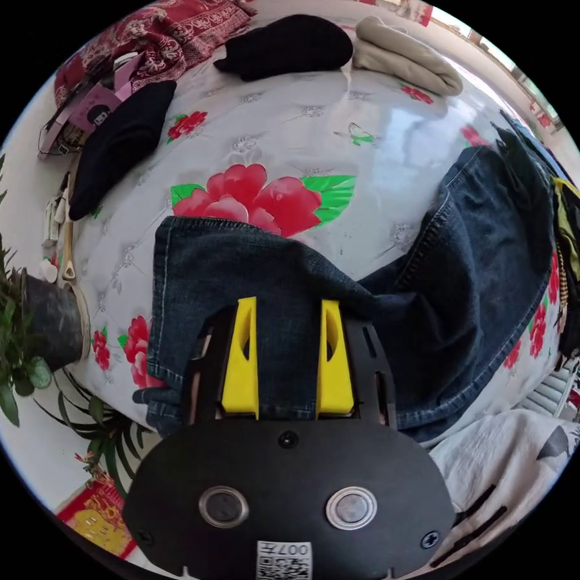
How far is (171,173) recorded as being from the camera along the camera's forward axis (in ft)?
0.679

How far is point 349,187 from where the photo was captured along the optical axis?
7.24 inches

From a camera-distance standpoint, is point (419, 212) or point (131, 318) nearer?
point (419, 212)

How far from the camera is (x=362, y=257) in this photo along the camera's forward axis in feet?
0.593

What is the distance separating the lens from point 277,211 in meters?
0.189

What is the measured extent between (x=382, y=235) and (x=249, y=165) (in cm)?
18.1

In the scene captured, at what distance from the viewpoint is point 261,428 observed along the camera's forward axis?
0.151ft

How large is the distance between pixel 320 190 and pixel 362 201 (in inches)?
1.92

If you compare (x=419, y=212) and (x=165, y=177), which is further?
(x=165, y=177)

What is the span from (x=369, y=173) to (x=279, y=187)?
11.2 centimetres

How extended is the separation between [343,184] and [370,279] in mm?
114

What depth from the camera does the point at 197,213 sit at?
7.81 inches

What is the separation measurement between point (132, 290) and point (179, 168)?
0.641 ft

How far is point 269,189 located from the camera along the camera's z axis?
19.0 centimetres

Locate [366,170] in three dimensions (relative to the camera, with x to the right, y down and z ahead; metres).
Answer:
(0.093, -0.148, 0.183)

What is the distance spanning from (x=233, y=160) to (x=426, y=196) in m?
0.255

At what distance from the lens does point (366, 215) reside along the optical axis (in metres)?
0.182

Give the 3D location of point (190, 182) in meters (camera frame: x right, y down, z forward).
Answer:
(-0.135, -0.149, 0.202)

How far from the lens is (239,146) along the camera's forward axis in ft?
0.649

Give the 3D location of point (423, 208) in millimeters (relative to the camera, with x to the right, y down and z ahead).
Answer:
(166, -104, 176)
